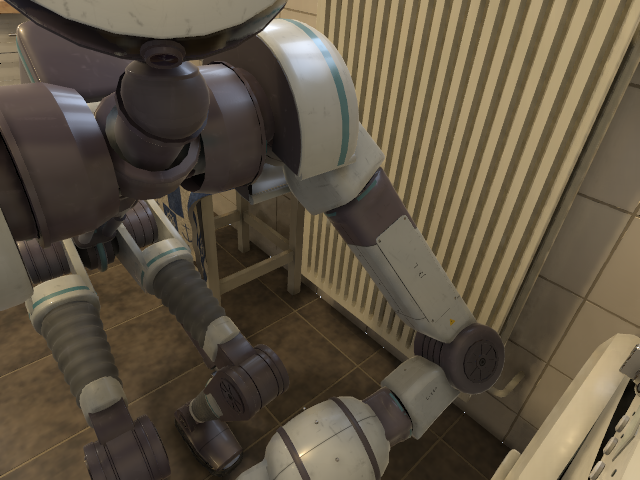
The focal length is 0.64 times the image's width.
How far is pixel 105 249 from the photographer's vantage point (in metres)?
0.814

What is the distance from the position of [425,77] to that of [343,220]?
363 mm

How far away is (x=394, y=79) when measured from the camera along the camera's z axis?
82.4 centimetres

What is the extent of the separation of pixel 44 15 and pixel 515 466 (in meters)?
0.605

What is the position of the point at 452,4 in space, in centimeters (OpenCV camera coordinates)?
(22.1, -39.3, 70.0)

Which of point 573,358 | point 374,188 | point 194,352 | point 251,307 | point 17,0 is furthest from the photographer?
point 251,307

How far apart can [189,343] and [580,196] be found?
1149 millimetres

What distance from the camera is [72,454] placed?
1.038 m

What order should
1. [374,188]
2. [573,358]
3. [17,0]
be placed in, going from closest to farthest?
1. [17,0]
2. [374,188]
3. [573,358]

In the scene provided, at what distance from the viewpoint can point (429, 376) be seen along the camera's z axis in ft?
2.156

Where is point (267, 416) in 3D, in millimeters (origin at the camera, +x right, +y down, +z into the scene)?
(-145, 489, 1161)

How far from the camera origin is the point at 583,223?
2.638 ft

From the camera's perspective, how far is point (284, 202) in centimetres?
154.5

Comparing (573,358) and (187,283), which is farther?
(573,358)

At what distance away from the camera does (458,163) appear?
31.03 inches

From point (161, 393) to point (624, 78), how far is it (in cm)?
127.0

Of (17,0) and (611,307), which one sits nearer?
(17,0)

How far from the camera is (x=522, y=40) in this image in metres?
0.632

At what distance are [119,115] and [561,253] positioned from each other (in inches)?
33.11

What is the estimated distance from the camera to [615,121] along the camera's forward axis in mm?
711

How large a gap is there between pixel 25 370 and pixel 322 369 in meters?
0.872

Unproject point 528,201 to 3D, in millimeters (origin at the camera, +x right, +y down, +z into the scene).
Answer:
(352, -65, 708)

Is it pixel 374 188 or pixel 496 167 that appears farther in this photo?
pixel 496 167
